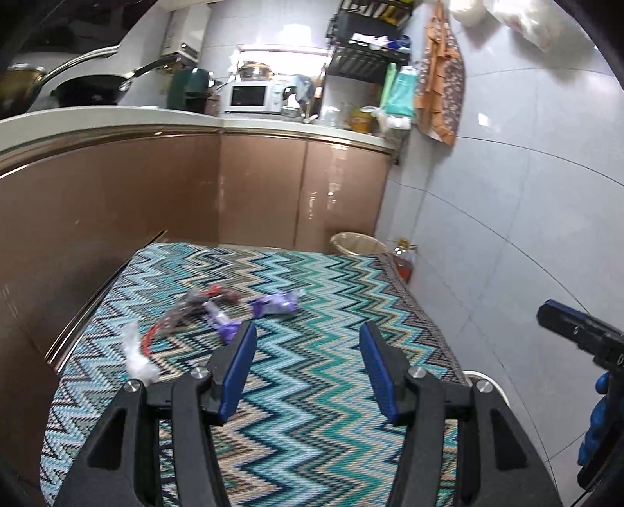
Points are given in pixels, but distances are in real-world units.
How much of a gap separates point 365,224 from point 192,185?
3.105ft

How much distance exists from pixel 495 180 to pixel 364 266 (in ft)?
1.90

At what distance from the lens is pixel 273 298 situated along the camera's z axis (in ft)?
1.16

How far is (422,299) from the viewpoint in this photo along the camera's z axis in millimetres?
1037

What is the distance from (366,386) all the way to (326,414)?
0.07 metres

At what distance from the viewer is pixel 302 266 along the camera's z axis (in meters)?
0.50

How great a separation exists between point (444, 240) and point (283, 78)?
1.57 m

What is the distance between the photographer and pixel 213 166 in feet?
3.51

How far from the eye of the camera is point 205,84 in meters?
0.99

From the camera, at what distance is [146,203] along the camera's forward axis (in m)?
0.55

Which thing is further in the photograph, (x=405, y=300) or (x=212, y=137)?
(x=212, y=137)

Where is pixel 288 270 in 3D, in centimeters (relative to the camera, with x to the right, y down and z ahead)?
(-4.7, 3.3, 48.3)

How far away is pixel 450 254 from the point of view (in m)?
0.87

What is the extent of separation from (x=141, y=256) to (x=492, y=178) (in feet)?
3.42

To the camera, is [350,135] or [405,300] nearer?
[405,300]

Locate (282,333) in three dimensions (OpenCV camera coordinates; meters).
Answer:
(-0.043, 0.116, 0.331)

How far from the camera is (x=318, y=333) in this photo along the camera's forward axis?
342 mm

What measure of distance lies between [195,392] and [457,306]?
0.94m

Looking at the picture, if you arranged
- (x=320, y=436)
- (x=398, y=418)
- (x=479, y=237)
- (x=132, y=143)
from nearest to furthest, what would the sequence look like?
(x=398, y=418) → (x=320, y=436) → (x=132, y=143) → (x=479, y=237)

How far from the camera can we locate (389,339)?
1.139 ft

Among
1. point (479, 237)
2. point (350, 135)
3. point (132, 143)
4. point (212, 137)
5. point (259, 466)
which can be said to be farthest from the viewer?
point (350, 135)

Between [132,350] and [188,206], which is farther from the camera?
[188,206]

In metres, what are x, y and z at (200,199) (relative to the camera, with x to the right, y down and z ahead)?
(-0.493, -0.242, 0.965)
